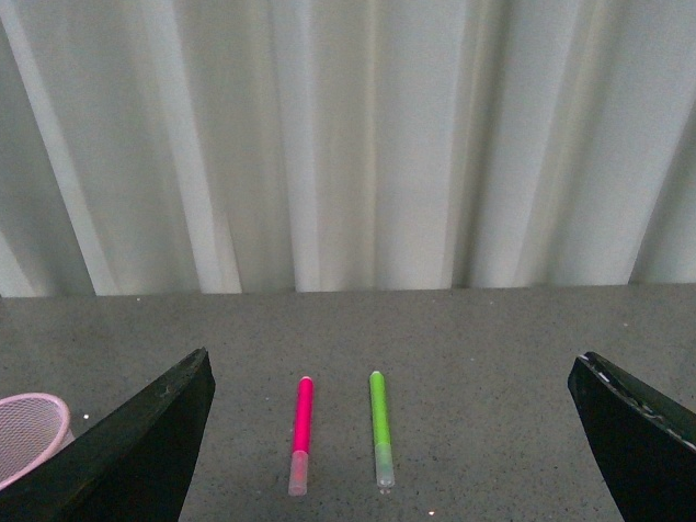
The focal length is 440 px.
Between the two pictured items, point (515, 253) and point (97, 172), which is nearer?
point (97, 172)

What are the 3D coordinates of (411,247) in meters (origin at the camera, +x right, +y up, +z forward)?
(0.093, 0.020, 0.643)

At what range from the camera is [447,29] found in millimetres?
490

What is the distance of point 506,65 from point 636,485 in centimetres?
54.8

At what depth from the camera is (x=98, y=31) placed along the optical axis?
499 millimetres

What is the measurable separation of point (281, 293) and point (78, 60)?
0.385m

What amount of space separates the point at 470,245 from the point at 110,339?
525 millimetres

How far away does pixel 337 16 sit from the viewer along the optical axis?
0.490m

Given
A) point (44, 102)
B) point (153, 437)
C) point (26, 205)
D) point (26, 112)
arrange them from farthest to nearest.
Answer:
point (26, 205), point (26, 112), point (44, 102), point (153, 437)

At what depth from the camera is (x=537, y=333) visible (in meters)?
0.566

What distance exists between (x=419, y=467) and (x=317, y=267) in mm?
324

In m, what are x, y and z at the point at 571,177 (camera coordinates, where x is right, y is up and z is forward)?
(0.311, 0.117, 0.605)

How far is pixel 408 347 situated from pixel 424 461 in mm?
165

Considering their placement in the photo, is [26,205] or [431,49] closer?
[431,49]

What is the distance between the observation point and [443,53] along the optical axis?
1.650 feet

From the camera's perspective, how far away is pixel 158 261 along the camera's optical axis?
26.76 inches

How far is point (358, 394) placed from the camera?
476 millimetres

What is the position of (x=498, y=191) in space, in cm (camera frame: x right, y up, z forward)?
(20.8, 9.6, 60.4)

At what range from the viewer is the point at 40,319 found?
60.7 cm

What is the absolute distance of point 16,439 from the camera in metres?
0.340

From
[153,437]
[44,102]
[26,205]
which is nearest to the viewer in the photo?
[153,437]

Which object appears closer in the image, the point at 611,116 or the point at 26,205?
the point at 611,116
